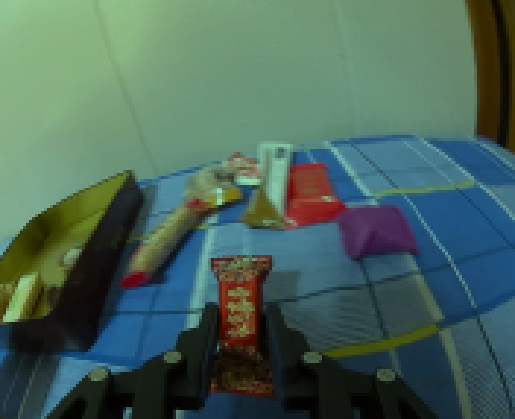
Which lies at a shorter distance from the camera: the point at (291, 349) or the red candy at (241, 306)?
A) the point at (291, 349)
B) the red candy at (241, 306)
A) the point at (291, 349)
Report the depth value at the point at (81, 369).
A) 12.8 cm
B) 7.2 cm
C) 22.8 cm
A) 12.8 cm
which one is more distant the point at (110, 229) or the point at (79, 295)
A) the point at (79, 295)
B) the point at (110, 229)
B) the point at (110, 229)
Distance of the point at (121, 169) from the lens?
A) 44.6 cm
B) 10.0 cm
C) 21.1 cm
A) 44.6 cm
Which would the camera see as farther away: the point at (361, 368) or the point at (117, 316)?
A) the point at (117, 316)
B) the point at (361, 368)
A) the point at (117, 316)
